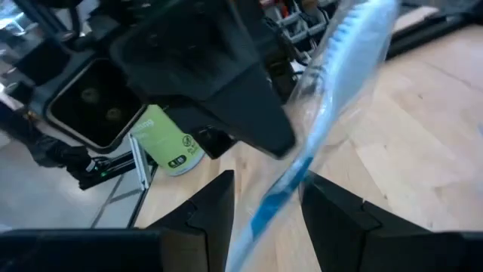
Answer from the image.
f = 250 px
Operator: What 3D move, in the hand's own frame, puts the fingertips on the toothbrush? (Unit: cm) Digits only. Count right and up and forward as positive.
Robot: [3.1, 4.5, 0.8]
